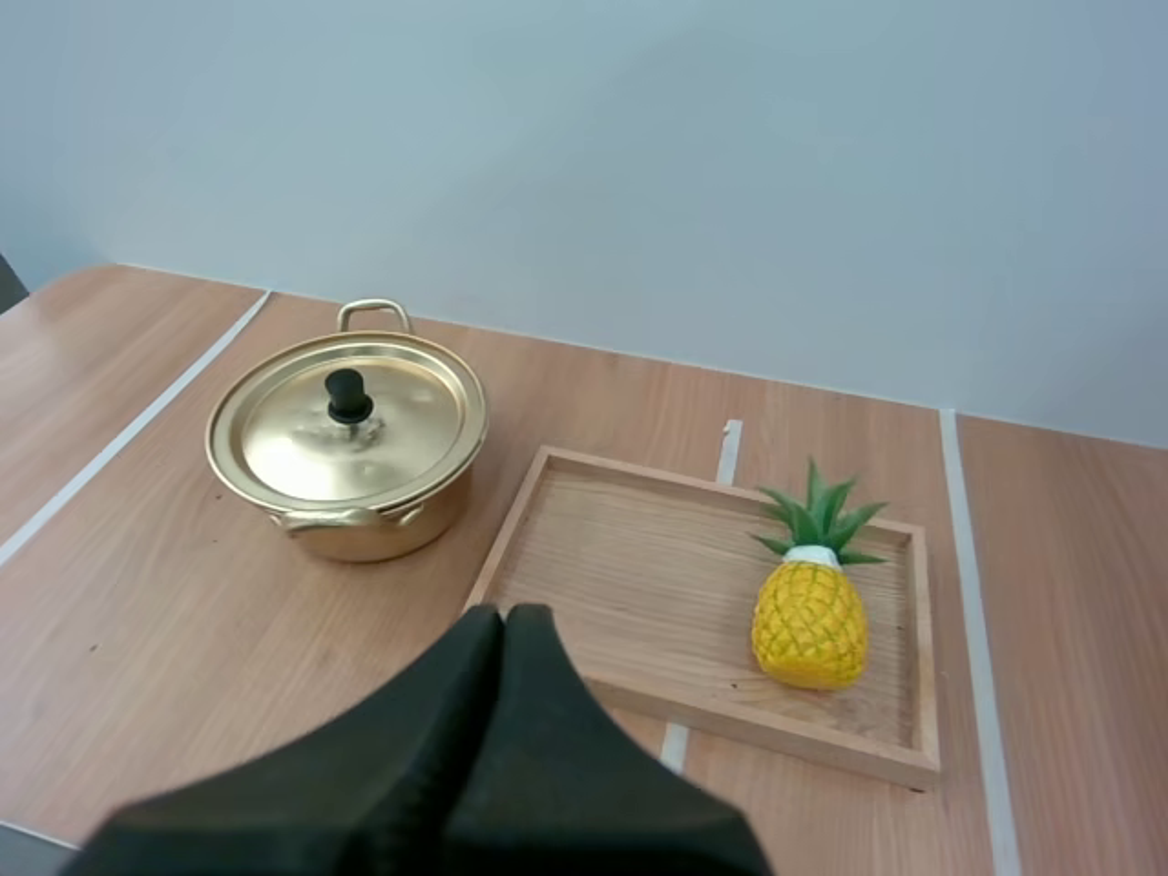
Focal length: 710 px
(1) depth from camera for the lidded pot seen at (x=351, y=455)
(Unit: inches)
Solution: 16.8
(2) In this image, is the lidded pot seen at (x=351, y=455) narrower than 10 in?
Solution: yes
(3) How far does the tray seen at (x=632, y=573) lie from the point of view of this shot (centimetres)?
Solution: 44.7
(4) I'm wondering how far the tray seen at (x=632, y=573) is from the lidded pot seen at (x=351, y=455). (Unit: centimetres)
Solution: 18.7
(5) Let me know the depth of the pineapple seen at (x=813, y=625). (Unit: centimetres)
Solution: 36.0
